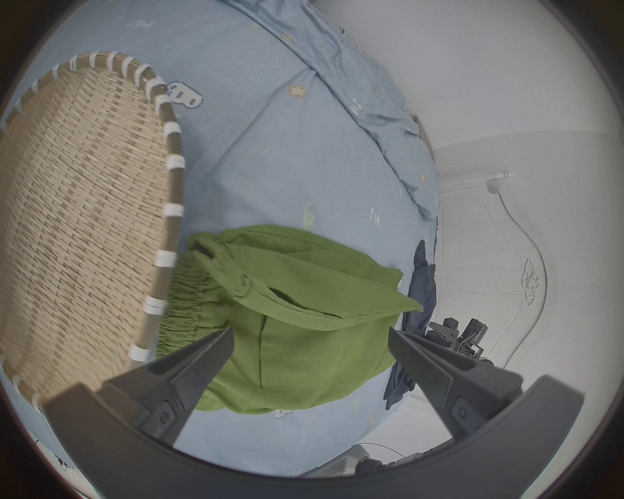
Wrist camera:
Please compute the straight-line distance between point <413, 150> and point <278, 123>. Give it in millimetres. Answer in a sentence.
As the crow flies, point <413, 150> to point <278, 123> is 517 mm.

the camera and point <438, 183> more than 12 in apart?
Yes

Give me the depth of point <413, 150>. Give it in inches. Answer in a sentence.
Relative to the camera, point <413, 150> sits at a depth of 19.0 in.

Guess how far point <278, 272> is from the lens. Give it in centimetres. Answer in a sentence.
From the lens, point <278, 272> is about 17.2 cm away.

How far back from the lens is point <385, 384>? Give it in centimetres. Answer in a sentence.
Point <385, 384> sits 44.1 cm from the camera.

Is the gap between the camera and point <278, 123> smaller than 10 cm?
No

